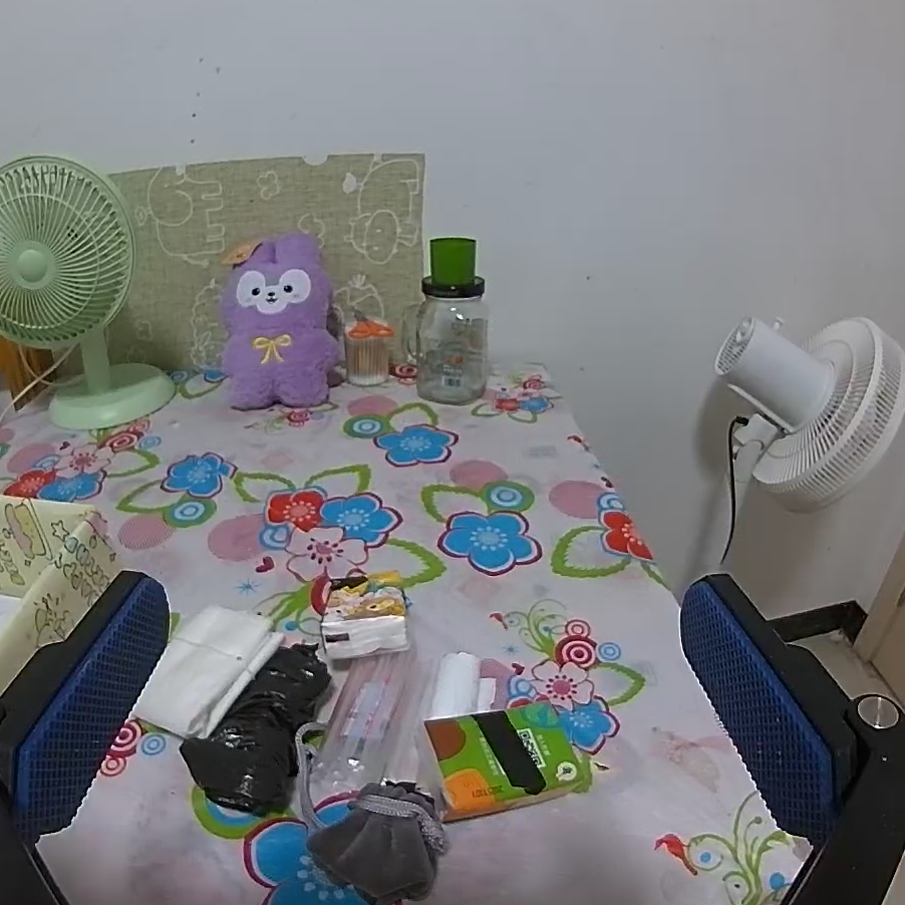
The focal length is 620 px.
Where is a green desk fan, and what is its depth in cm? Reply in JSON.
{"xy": [46, 232], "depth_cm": 53.1}
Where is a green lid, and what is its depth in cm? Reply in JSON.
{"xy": [454, 255], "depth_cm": 66.1}
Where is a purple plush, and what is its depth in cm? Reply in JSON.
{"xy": [280, 354], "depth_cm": 69.2}
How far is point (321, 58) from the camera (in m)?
0.683
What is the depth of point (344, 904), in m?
0.212
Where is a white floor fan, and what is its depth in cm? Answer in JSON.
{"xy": [832, 399], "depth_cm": 67.9}
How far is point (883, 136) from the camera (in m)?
0.739
